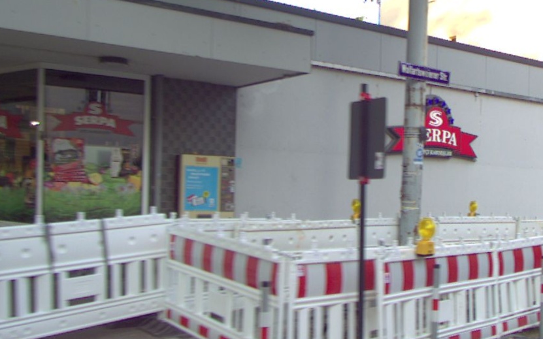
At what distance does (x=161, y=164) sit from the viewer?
9.76 m

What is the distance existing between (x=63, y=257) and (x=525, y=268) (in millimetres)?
4846

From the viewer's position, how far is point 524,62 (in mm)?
14533

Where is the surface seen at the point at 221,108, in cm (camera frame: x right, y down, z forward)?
(-79, -92, 1045)

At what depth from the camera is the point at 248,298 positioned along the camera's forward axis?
7280 mm

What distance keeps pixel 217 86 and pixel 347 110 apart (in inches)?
105

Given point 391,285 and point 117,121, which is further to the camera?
point 117,121

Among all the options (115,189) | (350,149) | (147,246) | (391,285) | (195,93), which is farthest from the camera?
(350,149)

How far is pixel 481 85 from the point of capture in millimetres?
13654

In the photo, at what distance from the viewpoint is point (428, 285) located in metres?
5.81

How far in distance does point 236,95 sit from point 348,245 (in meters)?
3.33

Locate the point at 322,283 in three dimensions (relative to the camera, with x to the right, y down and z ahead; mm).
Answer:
(404, 861, 5057)

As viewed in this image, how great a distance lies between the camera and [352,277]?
5287 mm

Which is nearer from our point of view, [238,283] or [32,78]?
[238,283]

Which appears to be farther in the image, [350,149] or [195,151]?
[350,149]

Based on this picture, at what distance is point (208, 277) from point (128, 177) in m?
3.98

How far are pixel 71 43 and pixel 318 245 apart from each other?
12.6 feet

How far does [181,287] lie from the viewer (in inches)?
254

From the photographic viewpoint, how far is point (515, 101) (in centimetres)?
1451

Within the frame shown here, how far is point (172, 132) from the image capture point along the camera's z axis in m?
10.0

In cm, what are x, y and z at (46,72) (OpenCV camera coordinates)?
(-340, -141, 1010)

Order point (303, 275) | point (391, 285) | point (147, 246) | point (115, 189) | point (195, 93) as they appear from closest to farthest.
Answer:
point (303, 275) → point (391, 285) → point (147, 246) → point (115, 189) → point (195, 93)

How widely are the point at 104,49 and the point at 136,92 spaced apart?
6.98 feet
